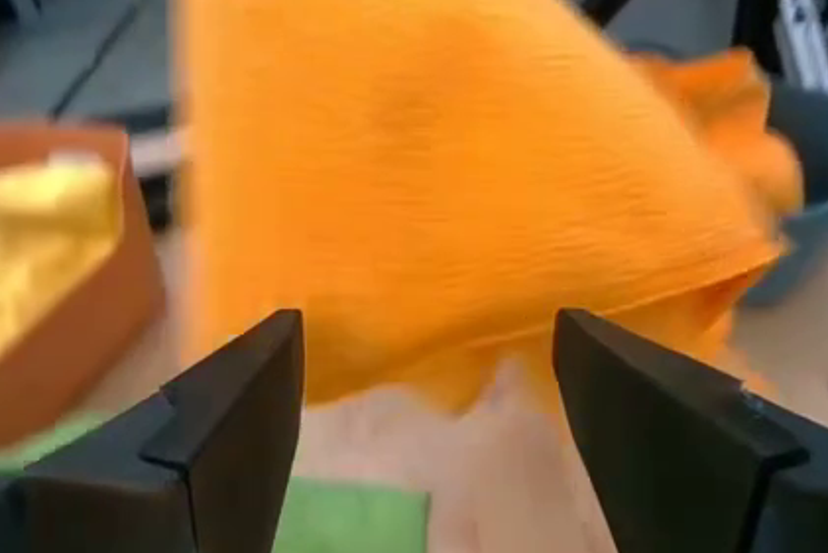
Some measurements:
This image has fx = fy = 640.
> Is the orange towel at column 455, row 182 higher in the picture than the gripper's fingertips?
Yes.
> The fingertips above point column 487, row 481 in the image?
Yes.
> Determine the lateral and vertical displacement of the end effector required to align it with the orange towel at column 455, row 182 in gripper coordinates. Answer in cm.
0.6 cm to the right, 2.1 cm up.
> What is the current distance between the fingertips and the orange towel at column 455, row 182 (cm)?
3.9 cm.
